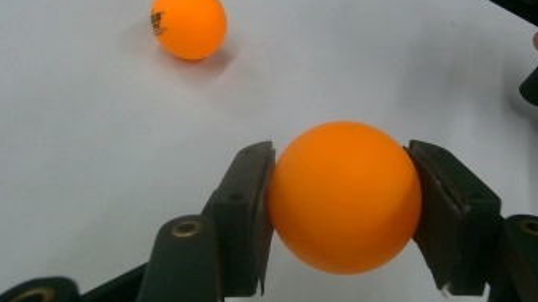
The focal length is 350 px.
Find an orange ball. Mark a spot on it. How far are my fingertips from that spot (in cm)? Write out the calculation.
Where the fingertips would meet: at (338, 167), depth ≈ 11.2 cm
Orange ball: at (346, 191), depth ≈ 6.7 cm
Ahead = object depth - fingertip depth = 6.7 - 11.2 = -4.5 cm
Right of the fingertips ≈ -0.3 cm
Down from the fingertips ≈ 0.2 cm
Total distance = √(ahead² + right² + down²) = √((-4.5)² + (-0.3)² + 0.2²) = 4.5 cm
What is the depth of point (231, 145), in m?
0.17
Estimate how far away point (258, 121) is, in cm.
18.9
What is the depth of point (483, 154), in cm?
22.8
